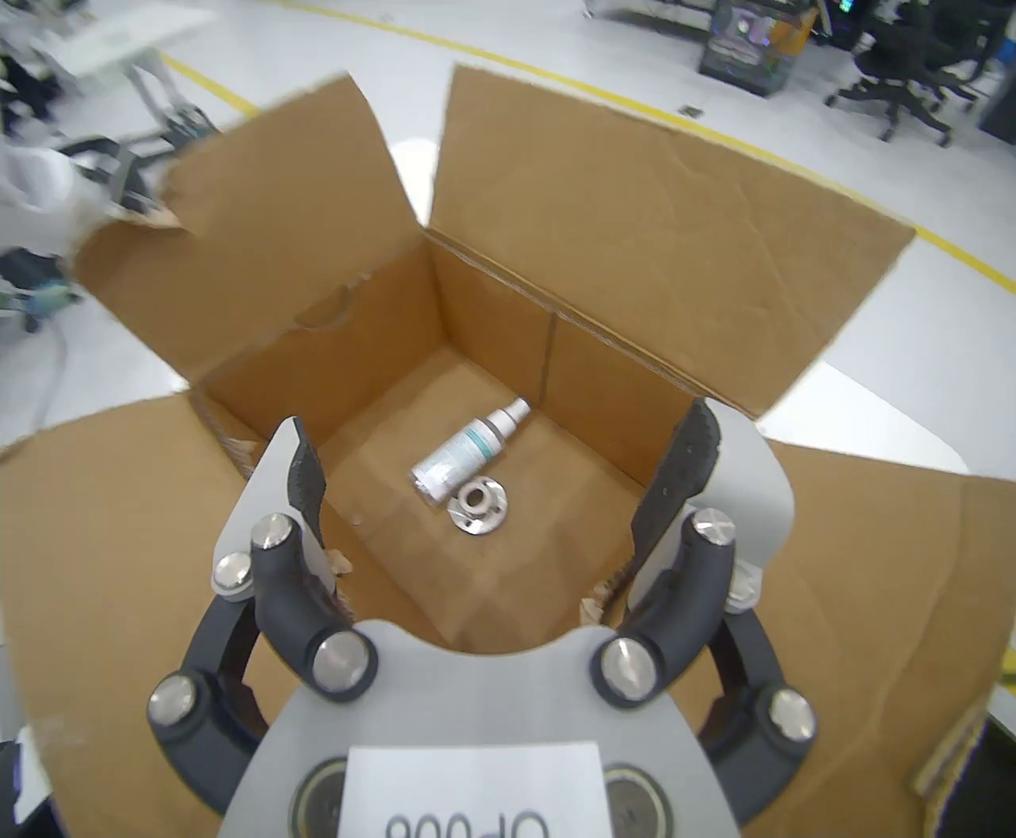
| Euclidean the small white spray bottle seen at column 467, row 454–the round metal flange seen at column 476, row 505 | 4.9 cm. |
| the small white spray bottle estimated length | 13.7 cm. |
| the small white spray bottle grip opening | 4.1 cm. |
